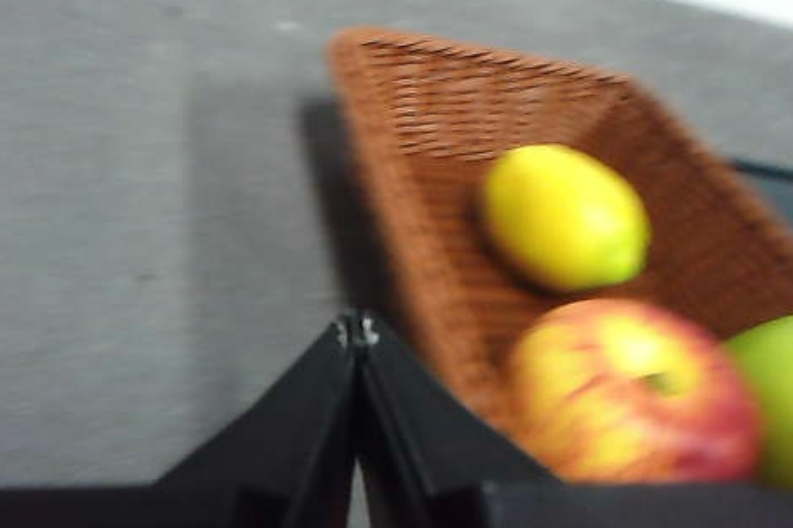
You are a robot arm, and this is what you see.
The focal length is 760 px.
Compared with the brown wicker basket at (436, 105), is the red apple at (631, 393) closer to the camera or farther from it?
closer

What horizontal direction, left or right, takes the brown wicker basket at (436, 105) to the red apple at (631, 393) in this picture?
right

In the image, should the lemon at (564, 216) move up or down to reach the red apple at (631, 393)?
down

